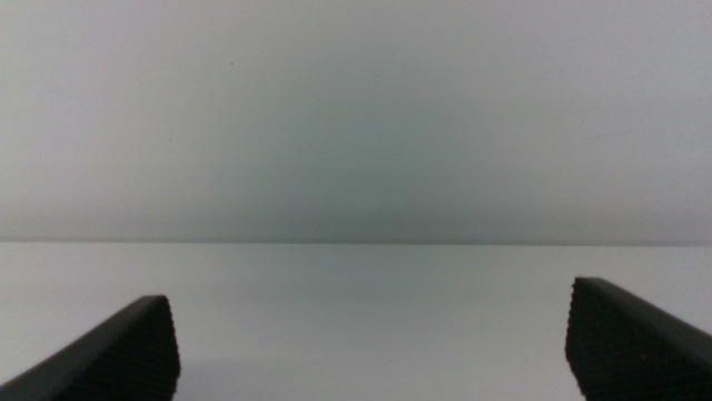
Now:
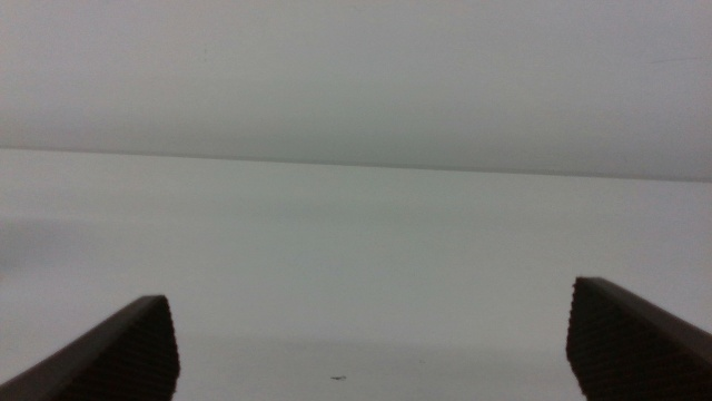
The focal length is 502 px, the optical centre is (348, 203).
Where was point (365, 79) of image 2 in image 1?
[325, 160]
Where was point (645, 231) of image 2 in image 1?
hidden
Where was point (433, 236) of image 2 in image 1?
[395, 313]
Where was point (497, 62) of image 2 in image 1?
[448, 142]
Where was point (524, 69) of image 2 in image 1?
[473, 148]
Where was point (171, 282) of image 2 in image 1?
hidden
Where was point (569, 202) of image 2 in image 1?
[524, 272]
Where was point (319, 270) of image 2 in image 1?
[283, 355]
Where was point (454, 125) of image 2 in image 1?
[412, 200]
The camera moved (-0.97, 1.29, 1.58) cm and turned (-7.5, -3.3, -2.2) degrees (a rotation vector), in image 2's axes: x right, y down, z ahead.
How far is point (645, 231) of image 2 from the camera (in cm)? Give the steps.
Match in image 1: hidden, so can't triangulate
Depth by eye ≈ 48.4 cm
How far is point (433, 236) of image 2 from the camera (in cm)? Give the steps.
Match in image 1: (395, 313)
Lens distortion: small
With the camera's turn undone = (395, 313) rotated by (7.5, 3.3, 2.2) degrees = (420, 248)
Shift in x = 420 - 433 = -13 px
Pixels from centre = 420 - 348 = 72 px
Depth = (focal length × move right - pixels from centre × move ahead) / shift = (502 × (-0.97) - 72 × 1.58) / (-13) = (-486.94 - 113.76) / (-13) = -600.7 / (-13) = 46.2 cm
